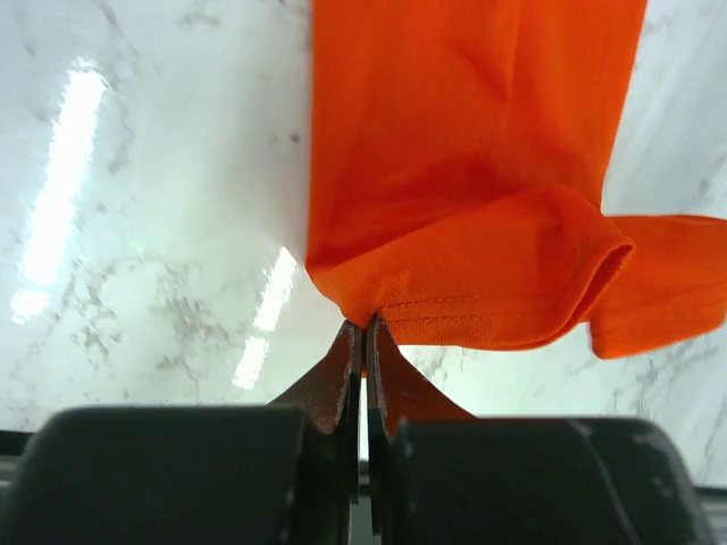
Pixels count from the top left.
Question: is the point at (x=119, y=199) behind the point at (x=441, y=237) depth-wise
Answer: Yep.

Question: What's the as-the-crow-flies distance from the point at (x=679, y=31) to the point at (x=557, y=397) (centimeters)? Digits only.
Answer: 28

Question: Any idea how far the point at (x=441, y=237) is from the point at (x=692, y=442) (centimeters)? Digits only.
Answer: 52

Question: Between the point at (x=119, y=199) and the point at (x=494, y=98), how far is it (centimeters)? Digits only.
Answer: 20

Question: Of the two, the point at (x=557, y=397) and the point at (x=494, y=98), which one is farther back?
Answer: point at (x=557, y=397)

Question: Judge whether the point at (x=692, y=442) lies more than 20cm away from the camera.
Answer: Yep.

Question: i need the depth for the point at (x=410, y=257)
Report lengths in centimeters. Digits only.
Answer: 15

